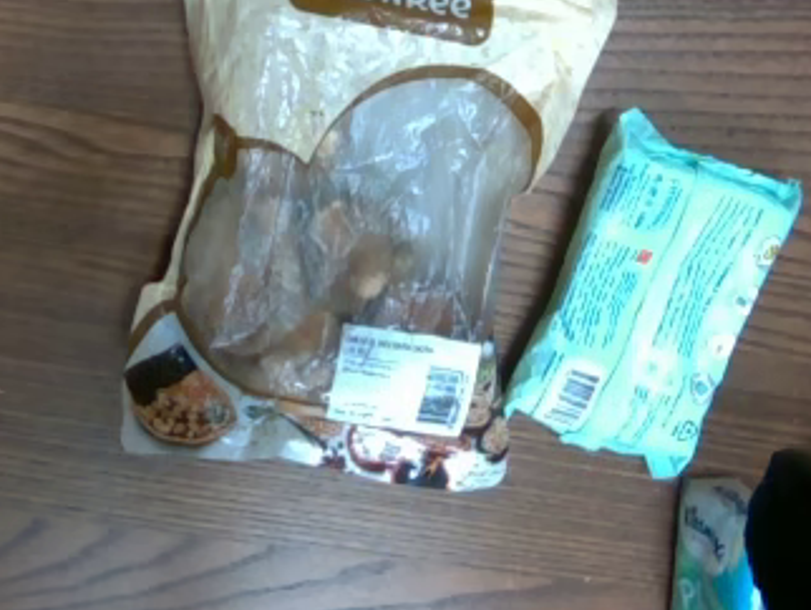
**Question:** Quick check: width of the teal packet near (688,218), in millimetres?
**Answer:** about 71 mm

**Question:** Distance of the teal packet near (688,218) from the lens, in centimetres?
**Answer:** about 29.2 cm

